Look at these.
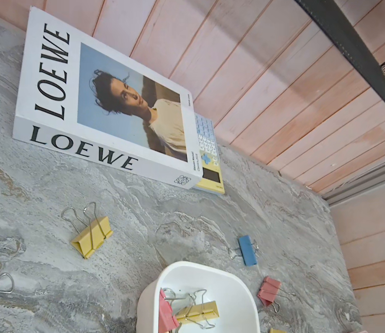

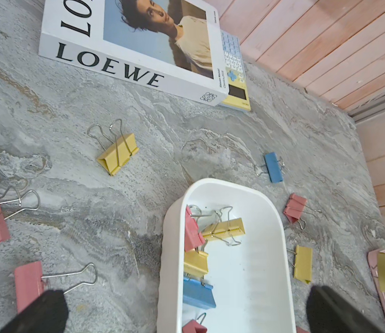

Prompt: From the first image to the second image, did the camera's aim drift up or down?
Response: down

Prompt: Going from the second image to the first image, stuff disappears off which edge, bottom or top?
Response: bottom

